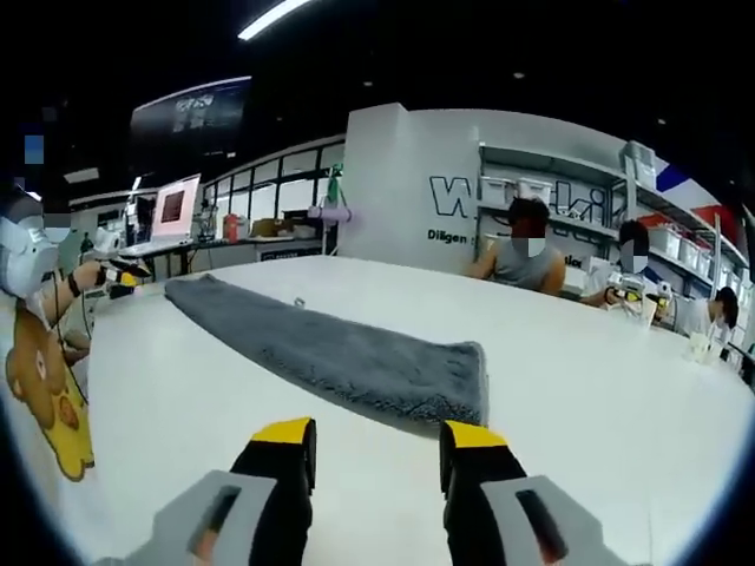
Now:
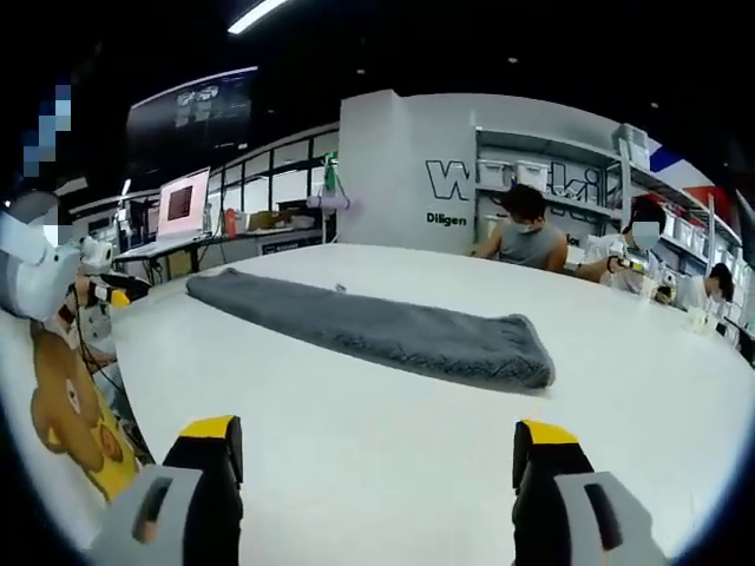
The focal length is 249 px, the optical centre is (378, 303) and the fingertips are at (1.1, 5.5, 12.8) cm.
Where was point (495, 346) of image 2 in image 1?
[428, 379]
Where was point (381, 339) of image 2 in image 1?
[301, 357]
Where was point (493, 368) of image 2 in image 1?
[406, 406]
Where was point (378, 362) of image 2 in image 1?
[292, 382]
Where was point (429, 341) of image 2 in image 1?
[352, 365]
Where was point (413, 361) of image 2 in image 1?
[322, 385]
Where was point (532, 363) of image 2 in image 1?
[456, 407]
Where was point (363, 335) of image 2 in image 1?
[287, 352]
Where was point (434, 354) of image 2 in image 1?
[343, 381]
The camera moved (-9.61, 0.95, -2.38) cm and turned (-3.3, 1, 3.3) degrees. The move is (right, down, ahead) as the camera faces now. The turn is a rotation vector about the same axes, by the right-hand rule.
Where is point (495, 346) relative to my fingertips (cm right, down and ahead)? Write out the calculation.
Same point in image 1: (428, 379)
Lens distortion: too large to triangulate
Estimated depth ≈ 28.9 cm
Right of the camera ≈ 14.9 cm
Down from the camera ≈ 5.5 cm
From the fingertips = (right, down, depth) − fingertips = (14.9, 5.5, 28.9) − (1.1, 5.5, 12.8) = (13.8, 0.0, 16.1) cm
Is that point where the fingertips would close? no
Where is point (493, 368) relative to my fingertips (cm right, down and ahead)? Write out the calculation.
Same point in image 1: (406, 406)
Lens distortion: too large to triangulate
Estimated depth ≈ 23.6 cm
Right of the camera ≈ 12.2 cm
Down from the camera ≈ 6.8 cm
From the fingertips = (right, down, depth) − fingertips = (12.2, 6.8, 23.6) − (1.1, 5.5, 12.8) = (11.1, 1.3, 10.8) cm
Is that point where the fingertips would close? no
